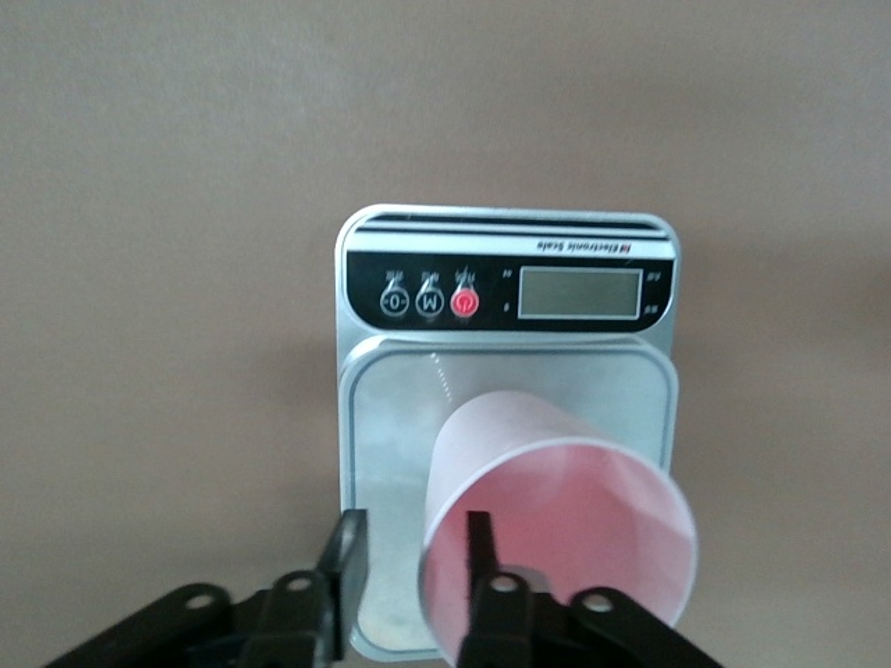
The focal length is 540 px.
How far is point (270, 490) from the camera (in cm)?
25.7
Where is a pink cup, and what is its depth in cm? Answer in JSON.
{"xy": [586, 514], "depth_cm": 21.8}
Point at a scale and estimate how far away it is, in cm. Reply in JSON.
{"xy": [465, 302], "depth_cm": 22.9}
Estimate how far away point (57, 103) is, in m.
0.21
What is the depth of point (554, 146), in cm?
23.9
